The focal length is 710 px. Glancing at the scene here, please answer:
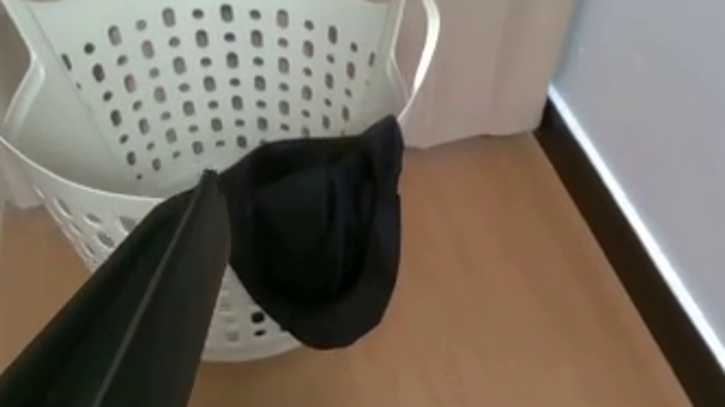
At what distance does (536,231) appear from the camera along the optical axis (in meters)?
1.047

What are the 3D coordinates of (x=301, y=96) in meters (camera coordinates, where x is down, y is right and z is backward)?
(-0.142, -0.078, -0.968)

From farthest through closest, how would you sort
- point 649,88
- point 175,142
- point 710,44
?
point 175,142, point 649,88, point 710,44

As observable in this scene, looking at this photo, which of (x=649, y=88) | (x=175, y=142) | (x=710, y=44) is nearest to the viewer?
(x=710, y=44)

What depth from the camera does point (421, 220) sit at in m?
1.052

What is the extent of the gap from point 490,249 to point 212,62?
0.461 m

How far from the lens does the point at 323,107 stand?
960mm

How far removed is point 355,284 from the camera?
0.666m

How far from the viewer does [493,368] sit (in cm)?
88.0

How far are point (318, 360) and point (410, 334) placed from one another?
123 mm

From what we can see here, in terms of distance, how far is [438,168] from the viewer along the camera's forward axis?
3.727 feet

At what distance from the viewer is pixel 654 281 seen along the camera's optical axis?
0.899 m

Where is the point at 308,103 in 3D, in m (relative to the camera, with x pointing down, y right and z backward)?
(-0.133, -0.070, -0.968)

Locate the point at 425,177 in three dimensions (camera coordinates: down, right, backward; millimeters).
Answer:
(-40, 103, -1117)

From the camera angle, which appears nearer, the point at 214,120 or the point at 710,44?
the point at 710,44

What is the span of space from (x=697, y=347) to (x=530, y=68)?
18.63 inches

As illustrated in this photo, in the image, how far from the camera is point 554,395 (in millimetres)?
855

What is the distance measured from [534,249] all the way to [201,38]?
0.541 m

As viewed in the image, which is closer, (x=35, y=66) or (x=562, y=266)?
(x=35, y=66)

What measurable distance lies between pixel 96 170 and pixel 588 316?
2.177 ft

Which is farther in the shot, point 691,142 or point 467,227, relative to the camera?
point 467,227

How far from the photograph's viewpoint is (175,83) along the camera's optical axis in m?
0.944

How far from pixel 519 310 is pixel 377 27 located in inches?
16.37
